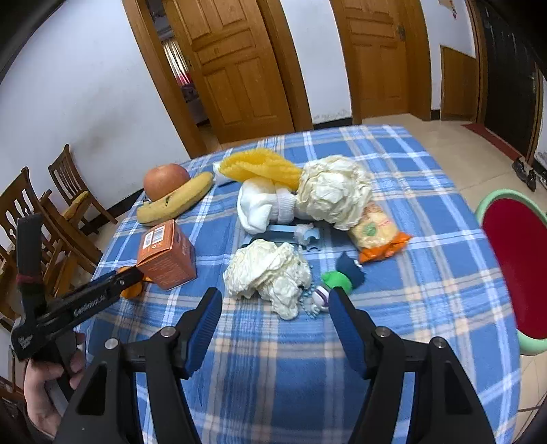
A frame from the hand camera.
As for pixel (337, 284) and pixel (190, 134), the farther away is pixel (190, 134).
As for pixel (126, 98) and pixel (265, 123), the farther away is pixel (265, 123).
As for pixel (211, 184) and pixel (343, 381), the farther away is pixel (211, 184).
From the lens, pixel (104, 212) is about 143.6 centimetres away.
Measured in 3D, the distance from pixel (104, 212) to pixel (190, 134) is 107.2 centimetres.
